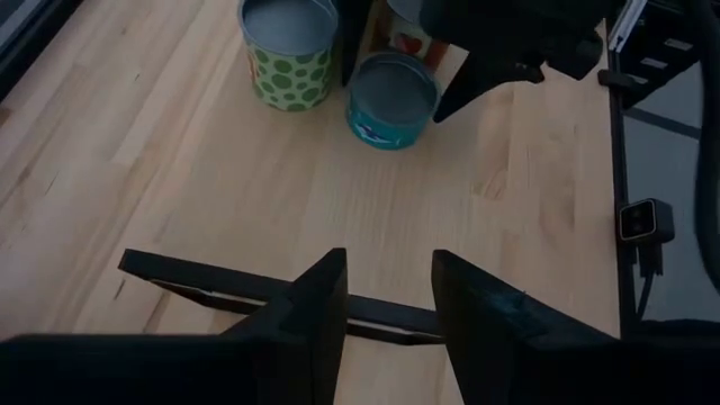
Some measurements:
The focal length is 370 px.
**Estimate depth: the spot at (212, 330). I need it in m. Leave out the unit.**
0.342

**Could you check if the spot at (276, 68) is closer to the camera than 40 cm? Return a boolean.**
true

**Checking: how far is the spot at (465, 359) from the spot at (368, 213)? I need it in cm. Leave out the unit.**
17.1

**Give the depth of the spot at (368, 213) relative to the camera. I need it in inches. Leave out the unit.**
9.9

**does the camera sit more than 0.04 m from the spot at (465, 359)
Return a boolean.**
true

